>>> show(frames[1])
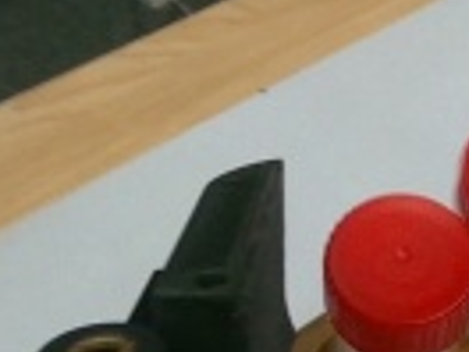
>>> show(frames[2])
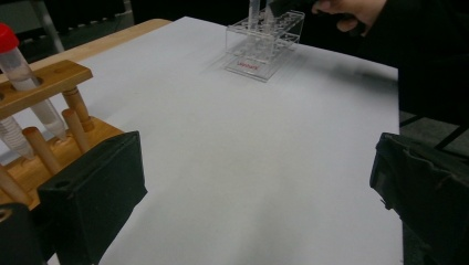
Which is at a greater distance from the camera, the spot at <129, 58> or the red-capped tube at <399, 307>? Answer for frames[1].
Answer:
spot at <129, 58>
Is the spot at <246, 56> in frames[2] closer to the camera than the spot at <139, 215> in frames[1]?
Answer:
no
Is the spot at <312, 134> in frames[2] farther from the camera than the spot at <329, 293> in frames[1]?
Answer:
yes
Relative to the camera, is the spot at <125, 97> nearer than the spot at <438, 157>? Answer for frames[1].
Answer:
no
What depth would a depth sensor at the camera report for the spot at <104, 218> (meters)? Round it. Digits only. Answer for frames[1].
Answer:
0.30
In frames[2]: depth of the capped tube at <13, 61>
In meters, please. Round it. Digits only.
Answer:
0.17
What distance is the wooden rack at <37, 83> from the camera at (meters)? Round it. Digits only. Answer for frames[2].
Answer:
0.20
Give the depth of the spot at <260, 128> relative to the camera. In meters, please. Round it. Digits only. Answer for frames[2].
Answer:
0.31
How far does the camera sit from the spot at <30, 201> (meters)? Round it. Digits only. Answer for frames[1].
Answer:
0.34
